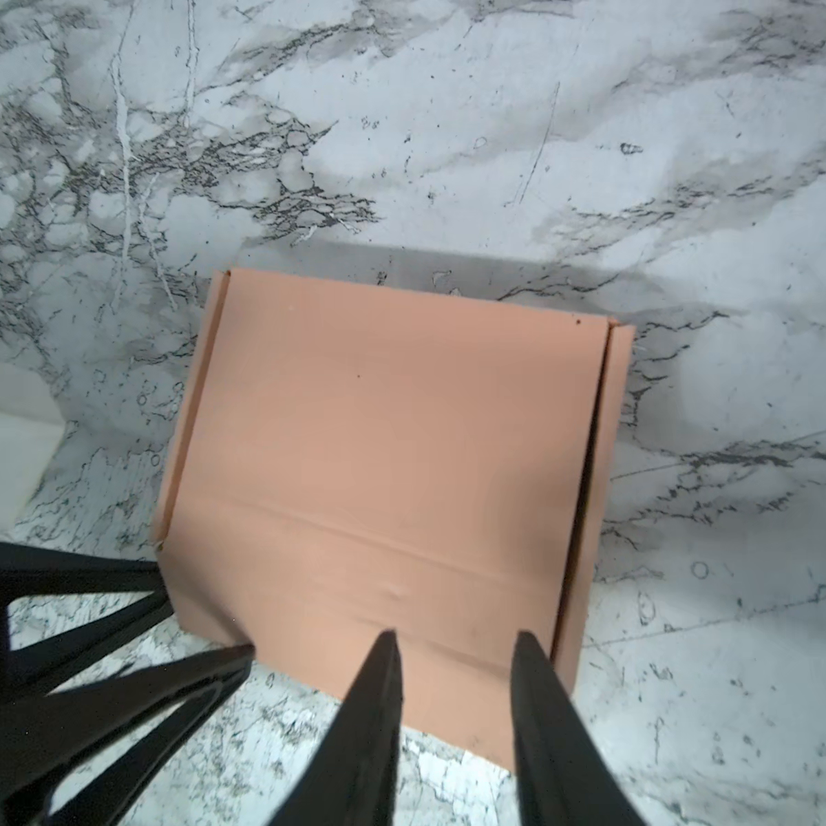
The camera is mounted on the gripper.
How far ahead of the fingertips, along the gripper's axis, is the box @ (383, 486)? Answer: Still 63 mm.
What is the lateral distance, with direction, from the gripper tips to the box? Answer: It's 27 mm left.
